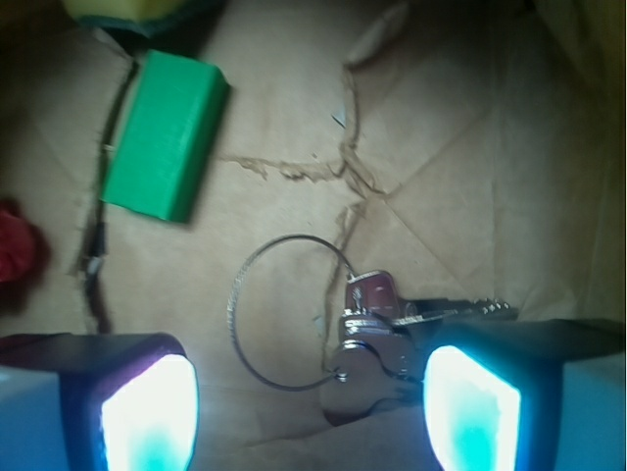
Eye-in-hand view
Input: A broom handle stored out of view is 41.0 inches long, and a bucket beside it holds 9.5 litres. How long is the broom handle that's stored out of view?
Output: The broom handle is 41.0 inches long.
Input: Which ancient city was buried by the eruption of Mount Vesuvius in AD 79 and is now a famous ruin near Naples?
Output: Pompeii was buried by the eruption of Mount Vesuvius in AD 79.
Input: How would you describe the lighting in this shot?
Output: Dim, with bright bluish glare near the bottom.
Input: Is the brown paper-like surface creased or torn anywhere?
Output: Yes, the brown surface has visible creases and tears.
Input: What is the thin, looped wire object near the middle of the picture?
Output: It is a wire key ring.
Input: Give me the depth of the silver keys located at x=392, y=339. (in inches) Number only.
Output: 4.3
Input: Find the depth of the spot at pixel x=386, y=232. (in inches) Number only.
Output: 4.6
